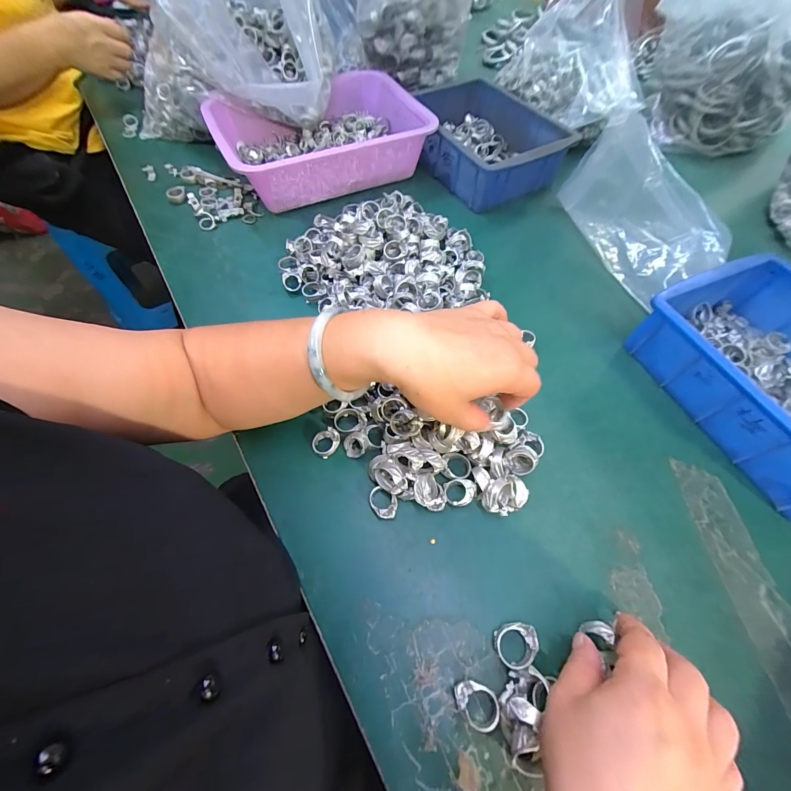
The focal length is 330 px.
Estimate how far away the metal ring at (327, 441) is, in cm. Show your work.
Edges: (315, 453), (337, 431)
Actual size ≈ 3.0 cm
Apparent size = √((337 - 315)² + (453 - 431)²) = 31 px
Depth = focal length · actual size / apparent size = 330 · 3.0 / 31 = 31.9 cm
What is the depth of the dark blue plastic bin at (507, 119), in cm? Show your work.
Edges: (415, 95), (555, 178)
Actual size ≈ 26.5 cm
Apparent size = √((555 - 415)² + (178 - 95)²) = 163 px
Depth = focal length · actual size / apparent size = 330 · 26.5 / 163 = 53.7 cm
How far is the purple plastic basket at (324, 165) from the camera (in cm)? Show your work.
Edges: (223, 158), (437, 117)
Actual size ≈ 33.7 cm
Apparent size = √((437 - 223)² + (158 - 117)²) = 218 px
Depth = focal length · actual size / apparent size = 330 · 33.7 / 218 = 51.0 cm
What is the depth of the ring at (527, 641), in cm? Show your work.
Edges: (516, 621), (516, 671)
Actual size ≈ 3.7 cm
Apparent size = 671 - 621 = 50 px
Depth = focal length · actual size / apparent size = 330 · 3.7 / 50 = 24.4 cm
